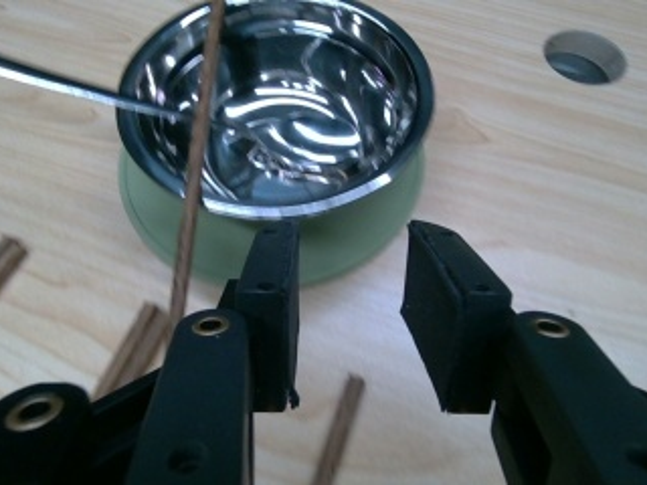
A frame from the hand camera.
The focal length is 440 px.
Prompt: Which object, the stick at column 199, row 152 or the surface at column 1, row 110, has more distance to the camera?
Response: the surface at column 1, row 110

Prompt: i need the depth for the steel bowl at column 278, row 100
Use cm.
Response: 23.6 centimetres

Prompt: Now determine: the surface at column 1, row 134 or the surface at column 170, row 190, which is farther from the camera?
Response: the surface at column 1, row 134

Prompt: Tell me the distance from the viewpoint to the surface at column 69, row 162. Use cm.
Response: 23.4 centimetres

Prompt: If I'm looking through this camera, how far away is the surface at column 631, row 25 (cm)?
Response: 29.3 centimetres

